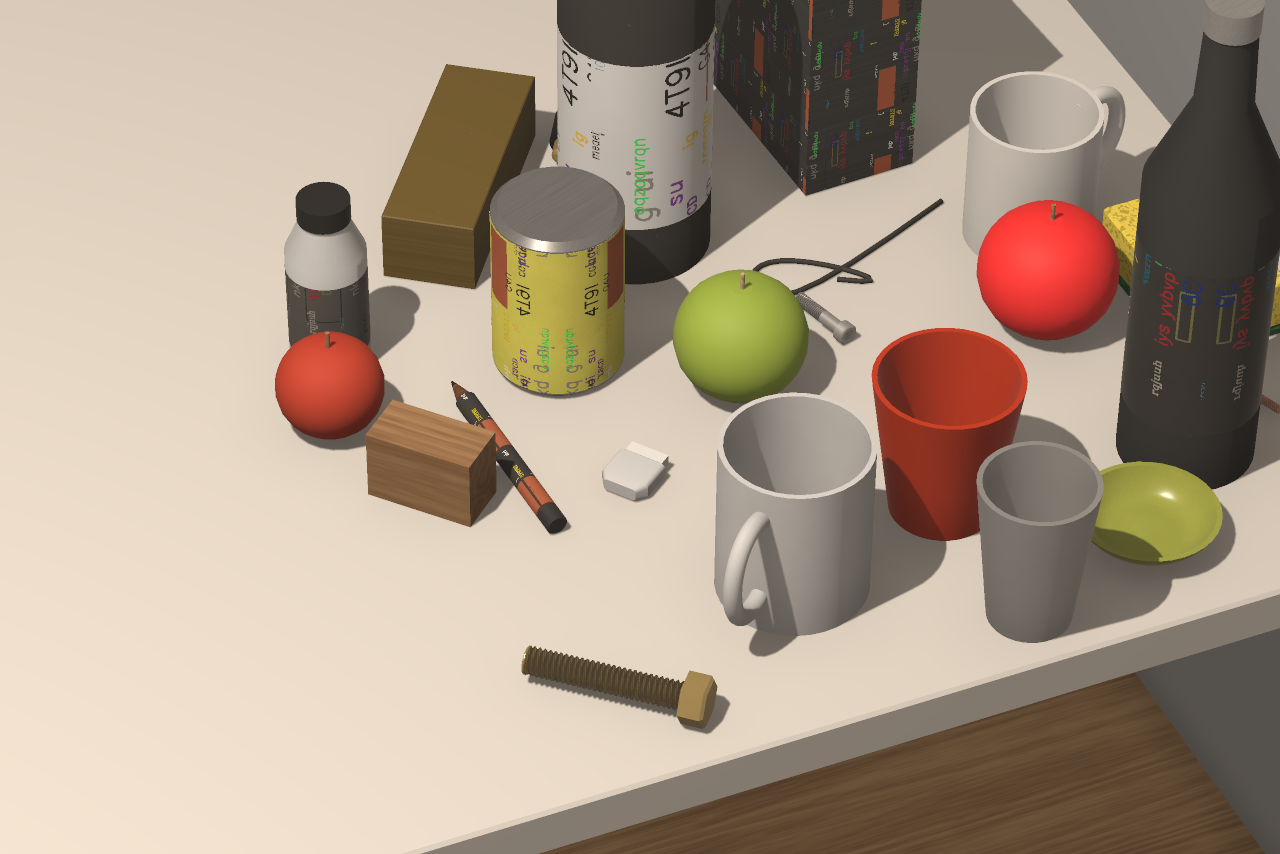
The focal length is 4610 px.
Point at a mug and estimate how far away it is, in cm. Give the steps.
Pixel: (794, 514)
Opposite edges: (792, 635), (798, 393)
Apparent span = √((798 - 792)² + (635 - 393)²) = 242 px
Physical span ≈ 12.7 cm
Depth = focal length × physical span / apparent span = 4610 × 12.7 / 242 = 241.9 cm
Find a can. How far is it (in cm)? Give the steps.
Pixel: (557, 280)
Opposite edges: (557, 167), (557, 395)
Apparent span = 395 - 167 = 228 px
Physical span ≈ 12.7 cm
Depth = focal length × physical span / apparent span = 4610 × 12.7 / 228 = 256.8 cm
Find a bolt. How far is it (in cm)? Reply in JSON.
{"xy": [827, 319], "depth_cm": 259.9}
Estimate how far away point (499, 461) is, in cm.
251.0
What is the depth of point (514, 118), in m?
2.68
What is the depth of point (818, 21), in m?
2.62
